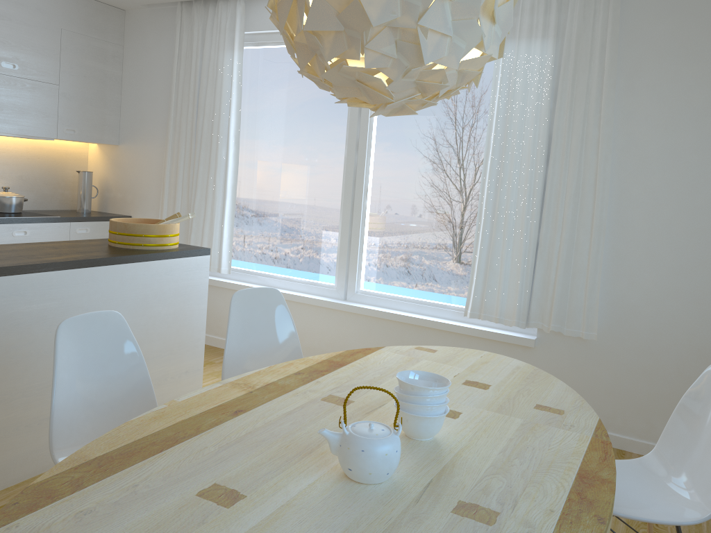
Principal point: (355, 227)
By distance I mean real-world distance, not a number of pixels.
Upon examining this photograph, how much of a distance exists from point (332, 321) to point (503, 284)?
131 centimetres

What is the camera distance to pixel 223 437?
1.57 metres

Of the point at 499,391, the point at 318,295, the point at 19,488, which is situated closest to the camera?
the point at 499,391

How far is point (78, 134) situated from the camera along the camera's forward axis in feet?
16.4

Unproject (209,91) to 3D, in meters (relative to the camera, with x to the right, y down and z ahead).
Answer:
(-1.13, -1.05, 4.75)

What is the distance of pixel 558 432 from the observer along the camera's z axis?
1.78 metres

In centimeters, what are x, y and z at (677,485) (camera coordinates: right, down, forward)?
(107, 86, 205)

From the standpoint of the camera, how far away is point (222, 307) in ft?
16.0

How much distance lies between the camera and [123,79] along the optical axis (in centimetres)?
531

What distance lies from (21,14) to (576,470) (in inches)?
185

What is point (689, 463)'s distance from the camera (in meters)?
2.05

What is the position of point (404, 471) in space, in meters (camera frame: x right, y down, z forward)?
(0.12, 0.58, 1.46)

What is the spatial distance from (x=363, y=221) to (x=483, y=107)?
1.13 meters

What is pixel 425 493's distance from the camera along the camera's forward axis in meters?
1.37

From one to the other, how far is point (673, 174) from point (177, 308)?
2.81 metres

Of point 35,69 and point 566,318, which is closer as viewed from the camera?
point 566,318

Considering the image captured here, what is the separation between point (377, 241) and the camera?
430cm

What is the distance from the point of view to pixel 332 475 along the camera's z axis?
1.42 metres

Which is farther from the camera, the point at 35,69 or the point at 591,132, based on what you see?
the point at 35,69

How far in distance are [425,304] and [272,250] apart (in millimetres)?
1304

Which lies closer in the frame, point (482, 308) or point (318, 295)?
point (482, 308)

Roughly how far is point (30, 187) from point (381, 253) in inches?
119

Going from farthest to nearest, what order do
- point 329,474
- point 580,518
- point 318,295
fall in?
point 318,295 → point 329,474 → point 580,518
